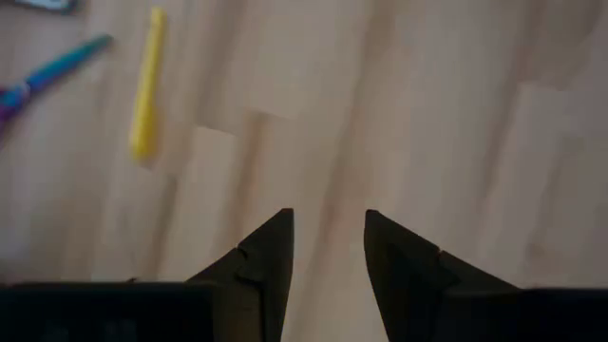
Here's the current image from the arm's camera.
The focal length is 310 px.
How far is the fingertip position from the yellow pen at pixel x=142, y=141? About 9.4 inches straight-line.
